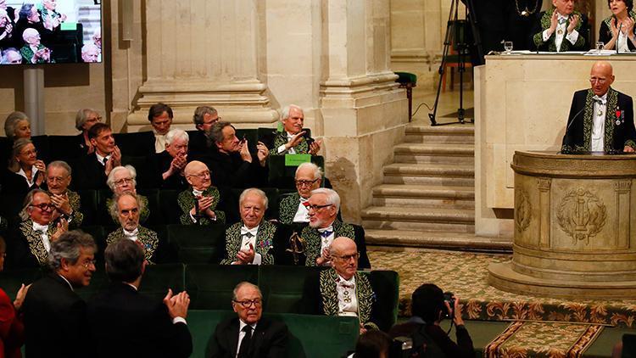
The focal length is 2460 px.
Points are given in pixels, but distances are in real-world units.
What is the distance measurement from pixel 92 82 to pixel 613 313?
7431mm

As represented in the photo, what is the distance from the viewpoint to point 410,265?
62.0 feet

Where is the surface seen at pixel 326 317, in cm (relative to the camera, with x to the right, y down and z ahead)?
(4, 72, 1271)

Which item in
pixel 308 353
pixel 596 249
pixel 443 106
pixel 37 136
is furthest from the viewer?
pixel 443 106

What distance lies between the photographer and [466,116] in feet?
82.0

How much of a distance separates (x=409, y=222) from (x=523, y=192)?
3.66 m

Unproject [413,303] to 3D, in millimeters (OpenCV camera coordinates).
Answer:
(453, 590, 11702)

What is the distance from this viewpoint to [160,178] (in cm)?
1768

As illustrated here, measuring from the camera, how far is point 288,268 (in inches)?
551

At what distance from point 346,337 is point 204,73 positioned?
28.1 feet

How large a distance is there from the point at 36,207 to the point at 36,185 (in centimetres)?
223

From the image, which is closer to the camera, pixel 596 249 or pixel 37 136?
pixel 596 249

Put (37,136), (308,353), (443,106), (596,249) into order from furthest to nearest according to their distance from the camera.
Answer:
(443,106)
(37,136)
(596,249)
(308,353)

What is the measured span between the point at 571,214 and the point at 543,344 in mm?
1675

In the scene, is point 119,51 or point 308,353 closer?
point 308,353

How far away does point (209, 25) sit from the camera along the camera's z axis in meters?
20.9

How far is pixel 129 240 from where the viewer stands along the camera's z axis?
424 inches

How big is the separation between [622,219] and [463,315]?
1.25m

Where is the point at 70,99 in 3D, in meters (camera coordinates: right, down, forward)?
(-2.21, -0.71, 22.04)

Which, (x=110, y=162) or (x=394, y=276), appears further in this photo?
(x=110, y=162)

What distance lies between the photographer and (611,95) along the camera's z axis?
17480 mm

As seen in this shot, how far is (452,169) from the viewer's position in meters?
21.5

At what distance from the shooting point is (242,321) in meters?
12.7
